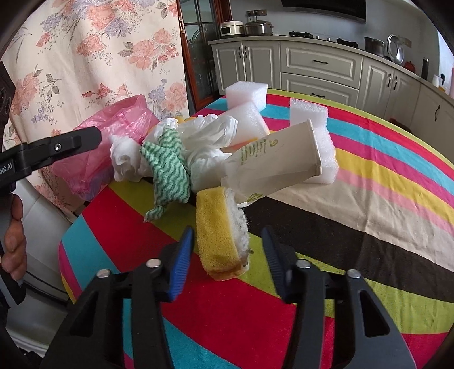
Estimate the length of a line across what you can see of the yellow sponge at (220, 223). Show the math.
Real size ≈ 6.8 cm
Edge pixels: (215, 187), (228, 279)
Size in pixels = √((228 − 215)² + (279 − 187)²) = 93 px
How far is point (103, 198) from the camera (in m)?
0.22
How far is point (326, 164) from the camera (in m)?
0.17
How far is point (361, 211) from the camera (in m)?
0.15
